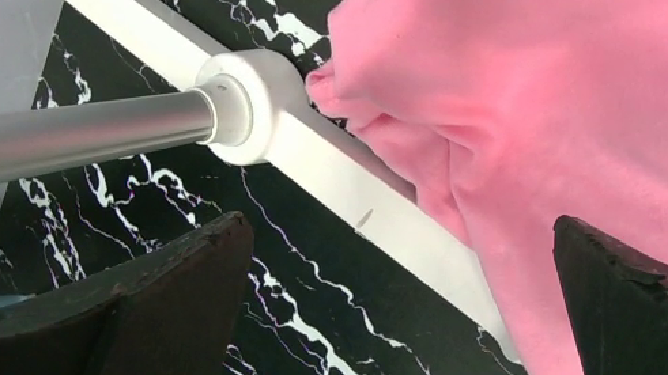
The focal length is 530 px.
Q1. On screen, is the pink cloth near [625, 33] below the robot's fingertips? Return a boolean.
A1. false

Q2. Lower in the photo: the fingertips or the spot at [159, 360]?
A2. the spot at [159, 360]

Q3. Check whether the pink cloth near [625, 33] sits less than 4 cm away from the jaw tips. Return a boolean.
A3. false

